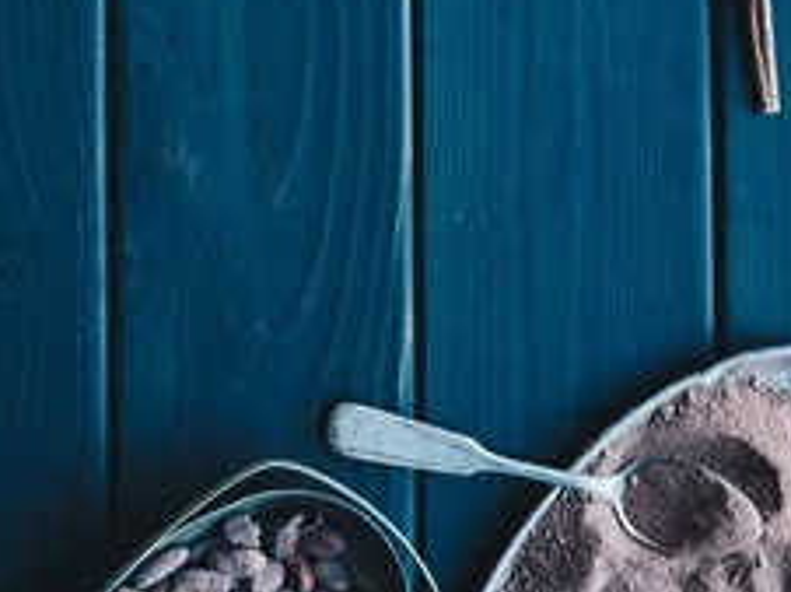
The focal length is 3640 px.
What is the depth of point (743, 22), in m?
1.290
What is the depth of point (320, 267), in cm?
128.6
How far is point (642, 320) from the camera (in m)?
1.289
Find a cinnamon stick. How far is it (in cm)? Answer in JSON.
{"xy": [757, 1], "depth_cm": 128.6}
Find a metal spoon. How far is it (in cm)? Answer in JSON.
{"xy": [631, 492], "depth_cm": 127.6}
